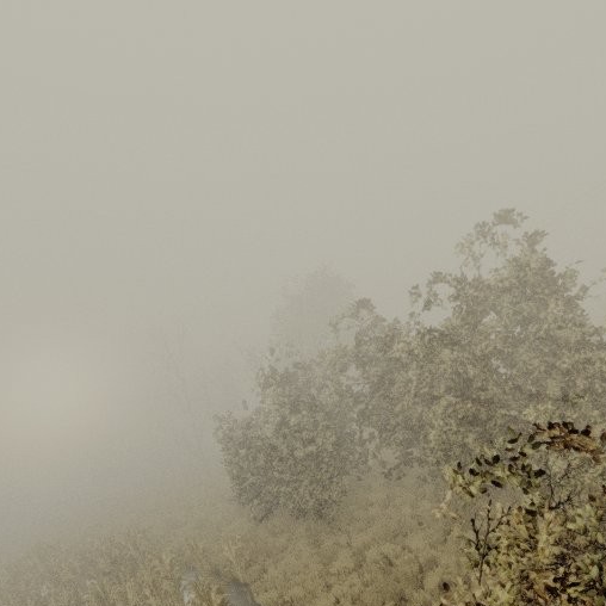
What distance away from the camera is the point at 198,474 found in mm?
33027

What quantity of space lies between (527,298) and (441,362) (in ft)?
9.01

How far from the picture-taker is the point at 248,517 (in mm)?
15013

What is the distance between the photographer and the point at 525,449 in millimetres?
2532

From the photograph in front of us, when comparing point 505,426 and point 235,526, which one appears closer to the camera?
point 505,426

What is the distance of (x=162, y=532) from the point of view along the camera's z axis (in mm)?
19241

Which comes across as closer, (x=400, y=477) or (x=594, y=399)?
(x=594, y=399)

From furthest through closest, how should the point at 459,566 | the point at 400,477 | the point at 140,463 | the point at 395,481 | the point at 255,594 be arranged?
the point at 140,463
the point at 395,481
the point at 400,477
the point at 255,594
the point at 459,566

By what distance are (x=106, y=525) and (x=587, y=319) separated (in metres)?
30.4

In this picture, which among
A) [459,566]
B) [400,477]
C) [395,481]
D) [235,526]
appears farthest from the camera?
[235,526]

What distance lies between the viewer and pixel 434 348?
10211 millimetres

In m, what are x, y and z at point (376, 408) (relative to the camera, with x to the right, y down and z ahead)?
(2.87, 4.20, 14.43)

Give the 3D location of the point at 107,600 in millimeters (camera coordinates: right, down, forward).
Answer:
(-6426, 9896, 12034)

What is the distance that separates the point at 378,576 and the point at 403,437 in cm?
535

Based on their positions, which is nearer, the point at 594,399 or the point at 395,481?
the point at 594,399

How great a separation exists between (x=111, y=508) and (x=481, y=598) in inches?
1355

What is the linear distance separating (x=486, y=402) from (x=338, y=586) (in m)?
5.84

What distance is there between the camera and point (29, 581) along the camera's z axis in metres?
16.1

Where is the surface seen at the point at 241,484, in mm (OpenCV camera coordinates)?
(-2622, 7927, 15897)

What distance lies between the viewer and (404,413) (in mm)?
14238
